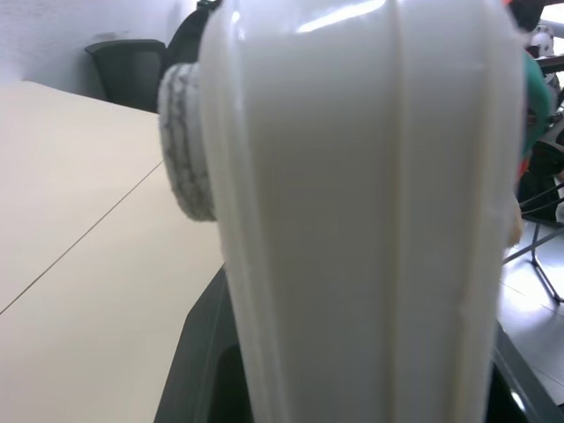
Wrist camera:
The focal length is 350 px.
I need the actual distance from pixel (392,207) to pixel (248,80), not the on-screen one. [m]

~0.031 m

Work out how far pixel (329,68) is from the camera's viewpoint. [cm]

~5.3 cm

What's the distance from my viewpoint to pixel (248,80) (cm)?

~5.3 cm

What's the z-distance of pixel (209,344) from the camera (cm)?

~6.3 cm

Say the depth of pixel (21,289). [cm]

~30.8 cm

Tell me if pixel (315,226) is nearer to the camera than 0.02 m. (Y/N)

N

